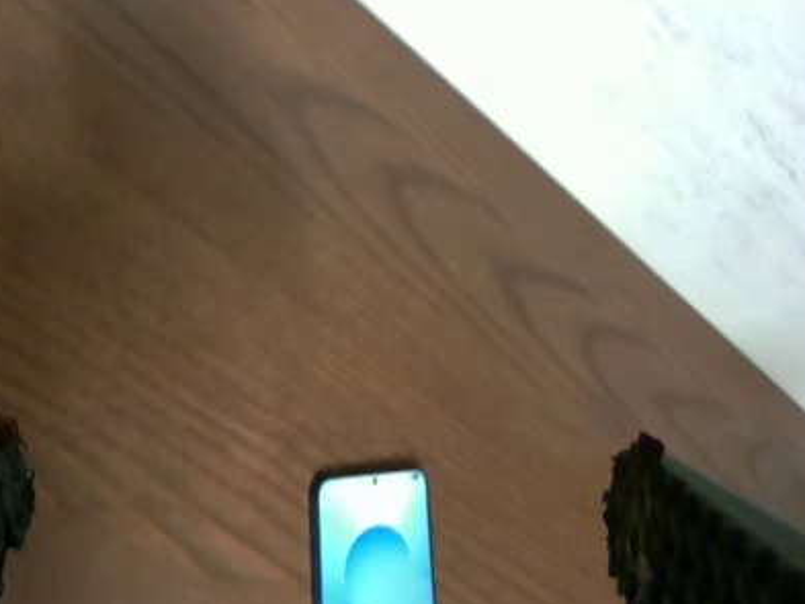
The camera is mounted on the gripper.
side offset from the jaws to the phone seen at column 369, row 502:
right: 0.03 m
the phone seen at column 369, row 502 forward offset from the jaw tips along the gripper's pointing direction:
0.19 m
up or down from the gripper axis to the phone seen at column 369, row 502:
down
